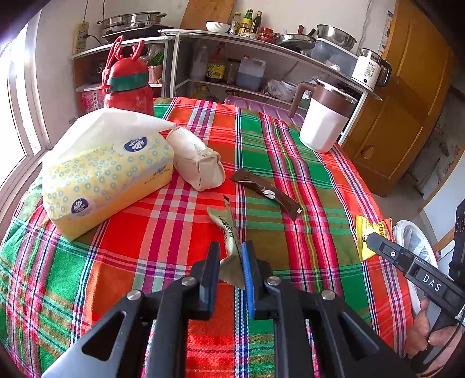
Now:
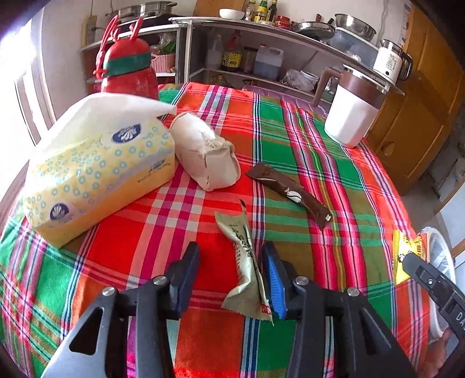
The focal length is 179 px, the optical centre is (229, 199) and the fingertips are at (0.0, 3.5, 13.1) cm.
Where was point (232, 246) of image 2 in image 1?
[222, 232]
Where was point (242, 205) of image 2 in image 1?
[227, 202]
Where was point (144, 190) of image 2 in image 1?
[148, 190]
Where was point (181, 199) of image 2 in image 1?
[178, 197]
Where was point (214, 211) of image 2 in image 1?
[206, 206]
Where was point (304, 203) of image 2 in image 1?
[278, 200]
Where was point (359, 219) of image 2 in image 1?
[328, 212]
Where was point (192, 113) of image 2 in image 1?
[184, 127]
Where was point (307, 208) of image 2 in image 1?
[280, 203]
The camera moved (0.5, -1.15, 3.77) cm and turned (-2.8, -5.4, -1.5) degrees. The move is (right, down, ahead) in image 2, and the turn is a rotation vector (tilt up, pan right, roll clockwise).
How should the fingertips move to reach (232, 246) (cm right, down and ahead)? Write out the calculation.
In image 1: (222, 232)
Lens distortion: small
With the camera's turn undone = (222, 232) rotated by (2.8, 5.4, 1.5) degrees = (238, 223)
Disparity in y = 223 − 246 = -23 px
Pixels from centre = 223 − 199 = 24 px
Depth = (focal length × move down − pixels from centre × move ahead) / disparity = (179 × (-1.15) − 24 × 3.77) / (-23) = (-205.85 − 90.48) / (-23) = -296.33 / (-23) = 12.9 cm
Right of the camera = (x − centre x) × depth / focal length = (232 − 229) × 12.9 / 179 = 0.2 cm
Down from the camera = (y − centre y) × depth / focal length = (246 − 199) × 12.9 / 179 = 3.4 cm
Offset = (right, down, depth) − fingertips = (0.2, 3.4, 12.9) − (0.0, 3.5, 13.1) = (0.2, -0.1, -0.2) cm
Between the fingers? yes
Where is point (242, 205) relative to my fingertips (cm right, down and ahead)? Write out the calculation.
In image 1: (227, 202)
Lens distortion: small
With the camera's turn undone = (227, 202) rotated by (2.8, 5.4, 1.5) degrees = (244, 193)
Disparity in y = 193 − 205 = -12 px
Pixels from centre = 193 − 199 = -6 px
Depth = (focal length × move down − pixels from centre × move ahead) / disparity = (179 × (-1.15) − (-6) × 3.77) / (-12) = (-205.85 − (-22.62)) / (-12) = -183.23 / (-12) = 15.3 cm
Right of the camera = (x − centre x) × depth / focal length = (242 − 229) × 15.3 / 179 = 1.1 cm
Down from the camera = (y − centre y) × depth / focal length = (205 − 199) × 15.3 / 179 = 0.5 cm
Offset = (right, down, depth) − fingertips = (1.1, 0.5, 15.3) − (0.0, 3.5, 13.1) = (1.1, -3.0, 2.2) cm
Between the fingers? no
